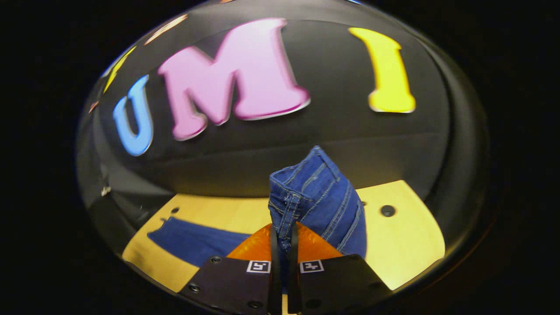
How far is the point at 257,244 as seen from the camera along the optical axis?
0.092 meters

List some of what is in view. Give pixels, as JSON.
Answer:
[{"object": "table", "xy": [407, 245]}, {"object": "jeans", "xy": [316, 197]}]

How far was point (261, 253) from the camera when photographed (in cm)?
7.8

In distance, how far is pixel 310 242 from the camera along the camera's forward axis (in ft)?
0.303

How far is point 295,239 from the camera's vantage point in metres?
0.097

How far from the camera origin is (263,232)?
0.116 meters
